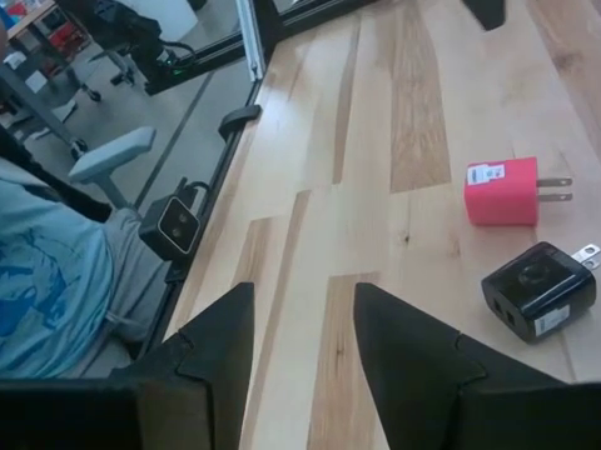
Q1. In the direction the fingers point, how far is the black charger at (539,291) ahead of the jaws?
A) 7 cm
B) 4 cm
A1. A) 7 cm

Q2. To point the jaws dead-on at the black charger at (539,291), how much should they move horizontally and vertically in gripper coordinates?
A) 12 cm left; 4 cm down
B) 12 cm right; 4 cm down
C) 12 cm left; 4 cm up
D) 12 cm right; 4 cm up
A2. B) 12 cm right; 4 cm down

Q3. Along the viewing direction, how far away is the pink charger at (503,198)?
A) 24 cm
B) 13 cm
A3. A) 24 cm

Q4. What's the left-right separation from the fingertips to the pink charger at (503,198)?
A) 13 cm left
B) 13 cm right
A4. B) 13 cm right

